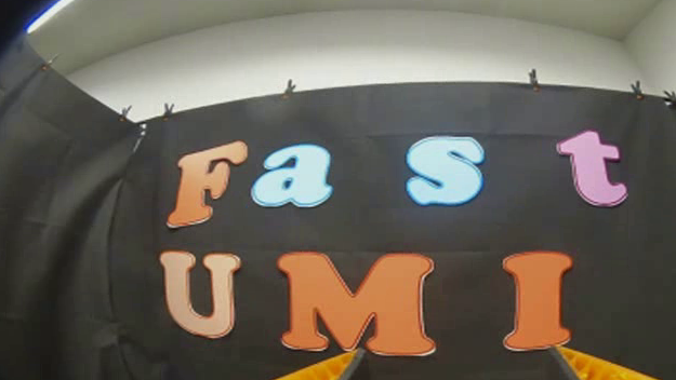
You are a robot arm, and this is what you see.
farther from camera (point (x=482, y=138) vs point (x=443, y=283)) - Point (x=482, y=138)
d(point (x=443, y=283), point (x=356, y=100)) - 26.0 inches
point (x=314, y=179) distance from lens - 38.4 inches
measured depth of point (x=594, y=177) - 30.9 inches
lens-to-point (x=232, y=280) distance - 36.5 inches
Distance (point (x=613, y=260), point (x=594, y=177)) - 10.8 inches
